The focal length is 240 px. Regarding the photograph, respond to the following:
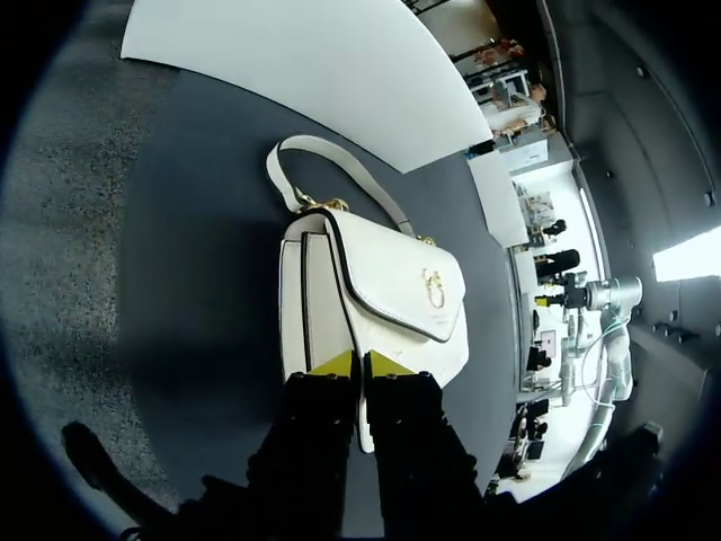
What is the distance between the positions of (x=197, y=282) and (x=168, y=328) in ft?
0.108

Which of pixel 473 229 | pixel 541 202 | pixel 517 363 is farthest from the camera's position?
pixel 541 202

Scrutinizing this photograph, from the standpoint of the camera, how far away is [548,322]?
381.5cm

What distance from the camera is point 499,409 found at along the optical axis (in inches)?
23.27

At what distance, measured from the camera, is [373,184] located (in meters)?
0.246

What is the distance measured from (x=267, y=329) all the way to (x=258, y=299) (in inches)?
0.81

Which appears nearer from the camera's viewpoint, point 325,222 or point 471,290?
point 325,222

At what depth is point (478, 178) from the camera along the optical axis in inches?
31.13

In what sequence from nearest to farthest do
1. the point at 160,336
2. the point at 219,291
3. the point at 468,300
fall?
the point at 160,336 → the point at 219,291 → the point at 468,300

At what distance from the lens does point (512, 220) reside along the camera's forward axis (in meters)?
0.704

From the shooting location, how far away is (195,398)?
0.317ft

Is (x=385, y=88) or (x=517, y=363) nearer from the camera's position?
(x=385, y=88)

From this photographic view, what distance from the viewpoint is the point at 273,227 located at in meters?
0.161

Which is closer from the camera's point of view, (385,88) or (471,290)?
(385,88)

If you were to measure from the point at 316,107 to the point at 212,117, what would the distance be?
98 mm

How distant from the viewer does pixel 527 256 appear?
1.556 metres

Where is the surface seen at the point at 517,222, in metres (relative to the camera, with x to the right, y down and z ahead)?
(0.549, -0.160, 0.690)

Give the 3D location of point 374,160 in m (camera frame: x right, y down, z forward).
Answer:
(0.018, -0.135, 0.276)

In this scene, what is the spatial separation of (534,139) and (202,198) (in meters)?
5.268

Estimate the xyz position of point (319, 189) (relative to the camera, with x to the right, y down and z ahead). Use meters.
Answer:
(-0.035, -0.068, 0.198)

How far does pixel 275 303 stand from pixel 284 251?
39mm

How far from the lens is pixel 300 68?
13.6 centimetres

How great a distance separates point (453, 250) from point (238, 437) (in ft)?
1.407
